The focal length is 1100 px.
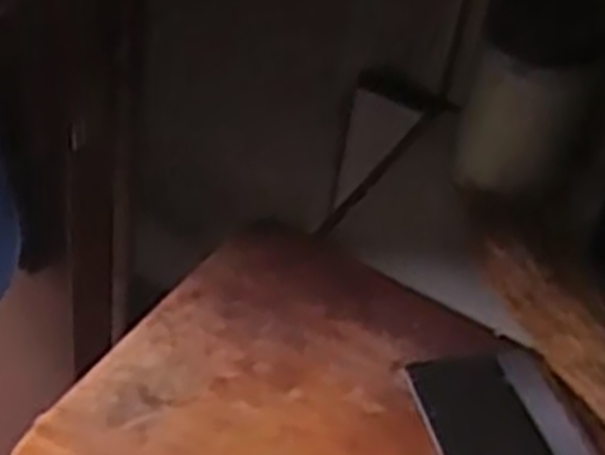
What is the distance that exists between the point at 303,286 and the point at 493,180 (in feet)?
0.756

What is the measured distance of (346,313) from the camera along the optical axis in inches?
32.15

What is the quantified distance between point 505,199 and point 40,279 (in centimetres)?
54.1

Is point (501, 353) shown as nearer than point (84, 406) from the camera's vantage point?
No

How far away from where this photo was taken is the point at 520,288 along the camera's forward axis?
84.6 centimetres

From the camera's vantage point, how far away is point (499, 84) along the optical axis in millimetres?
929

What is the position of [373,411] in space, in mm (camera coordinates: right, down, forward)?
(48, 125, 756)

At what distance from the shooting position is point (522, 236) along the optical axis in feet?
3.206

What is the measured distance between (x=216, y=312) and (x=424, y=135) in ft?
1.081

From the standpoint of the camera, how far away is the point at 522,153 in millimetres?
956

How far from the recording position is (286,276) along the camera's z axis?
0.835 m

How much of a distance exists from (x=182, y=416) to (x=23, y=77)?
29.3cm

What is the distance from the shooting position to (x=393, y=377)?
0.779 m

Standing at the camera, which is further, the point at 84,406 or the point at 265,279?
the point at 265,279

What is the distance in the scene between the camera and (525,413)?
770mm

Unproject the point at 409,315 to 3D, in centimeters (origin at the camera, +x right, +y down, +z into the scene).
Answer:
(7.9, 6.6, 83.0)

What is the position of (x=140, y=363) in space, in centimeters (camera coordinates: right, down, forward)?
(-11.1, 9.4, 75.4)

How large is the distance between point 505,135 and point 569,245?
11.0 centimetres

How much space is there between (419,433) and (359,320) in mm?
107

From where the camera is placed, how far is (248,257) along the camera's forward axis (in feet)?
2.786
